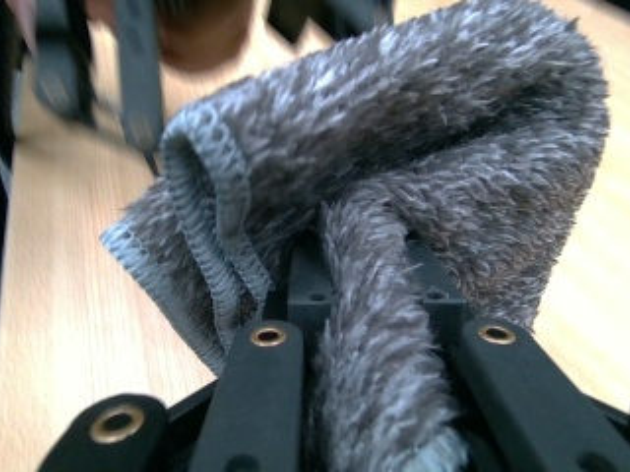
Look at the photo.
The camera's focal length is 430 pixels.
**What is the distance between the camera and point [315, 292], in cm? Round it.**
8

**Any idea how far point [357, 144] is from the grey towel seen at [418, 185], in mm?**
17

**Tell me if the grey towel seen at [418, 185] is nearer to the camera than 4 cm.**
no

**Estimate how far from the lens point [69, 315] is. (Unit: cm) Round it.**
19

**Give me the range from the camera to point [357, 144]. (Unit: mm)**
82

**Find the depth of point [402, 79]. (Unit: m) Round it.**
0.08

